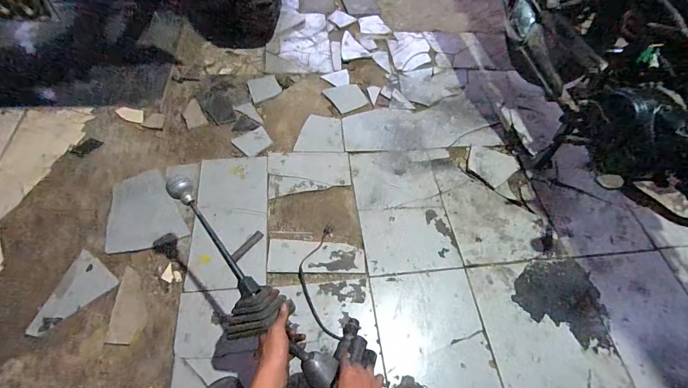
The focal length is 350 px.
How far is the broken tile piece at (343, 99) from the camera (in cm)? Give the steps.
Edges: (322, 91), (369, 102)
True span ≈ 17.0 cm
Apparent span = sqrt((369 - 322)^2 + (102 - 91)^2) = 48 px
Distance from the camera = focal length * true span / apparent span = 350 * 17.0 / 48 = 124.0 cm
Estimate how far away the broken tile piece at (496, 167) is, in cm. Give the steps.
Edges: (468, 154), (518, 171)
True span ≈ 17.1 cm
Apparent span = sqrt((518 - 468)^2 + (171 - 154)^2) = 53 px
Distance from the camera = focal length * true span / apparent span = 350 * 17.1 / 53 = 112.9 cm
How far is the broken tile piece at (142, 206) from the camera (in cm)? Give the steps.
Edges: (104, 251), (186, 224)
True span ≈ 23.2 cm
Apparent span = sqrt((186 - 104)^2 + (251 - 224)^2) = 86 px
Distance from the camera = focal length * true span / apparent span = 350 * 23.2 / 86 = 94.4 cm
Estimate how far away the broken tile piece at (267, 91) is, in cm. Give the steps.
Edges: (250, 95), (279, 84)
True span ≈ 11.1 cm
Apparent span = sqrt((279 - 250)^2 + (95 - 84)^2) = 31 px
Distance from the camera = focal length * true span / apparent span = 350 * 11.1 / 31 = 125.3 cm
